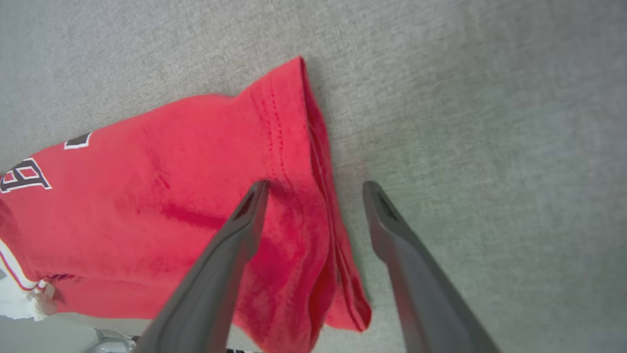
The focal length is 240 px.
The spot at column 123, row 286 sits 18 cm from the camera.
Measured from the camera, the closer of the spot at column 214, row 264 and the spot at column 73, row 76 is the spot at column 214, row 264.
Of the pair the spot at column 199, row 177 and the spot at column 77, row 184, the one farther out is the spot at column 77, row 184.
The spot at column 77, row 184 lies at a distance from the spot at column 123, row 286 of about 8 cm.
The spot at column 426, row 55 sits 9 cm from the camera.
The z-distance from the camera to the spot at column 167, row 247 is 15 cm.
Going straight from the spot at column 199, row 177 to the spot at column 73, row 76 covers 13 cm.
